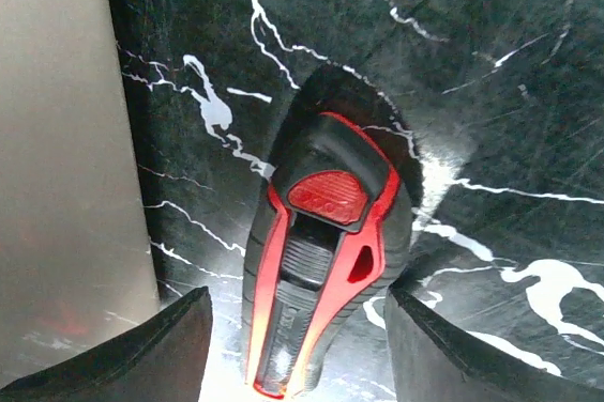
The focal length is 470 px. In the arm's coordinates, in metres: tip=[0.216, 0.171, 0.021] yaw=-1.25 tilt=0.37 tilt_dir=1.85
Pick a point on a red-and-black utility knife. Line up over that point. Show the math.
Red-and-black utility knife: pixel (319, 245)
Where the gripper would land: (298, 298)
Gap right in the image ≈ 0.008 m
Gap up in the image ≈ 0.037 m
Image right, in the arm's axes = (cos(yaw), sin(yaw)) = (cos(-1.25), sin(-1.25)) = (0.315, -0.949)
Image up, in the arm's axes = (-sin(yaw), cos(yaw)) = (0.949, 0.315)
Move = gap right × image right + gap up × image up = 0.008 × (0.315, -0.949) + 0.037 × (0.949, 0.315) = (0.038, 0.004) m
New position = tip + move = (0.216, 0.171) + (0.038, 0.004) = (0.254, 0.175) m
Length of the move = √(0.038² + 0.004²) = 0.038 m
Lined up to begin with (within 0.02 m)? 0.038 ≥ 0.02, so no
